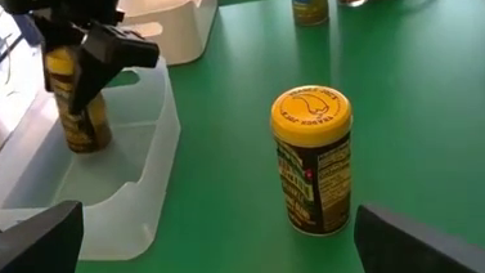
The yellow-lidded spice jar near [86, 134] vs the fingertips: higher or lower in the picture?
higher
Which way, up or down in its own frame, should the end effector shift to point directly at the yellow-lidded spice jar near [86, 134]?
down
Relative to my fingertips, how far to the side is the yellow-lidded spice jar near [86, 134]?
left 11.2 cm
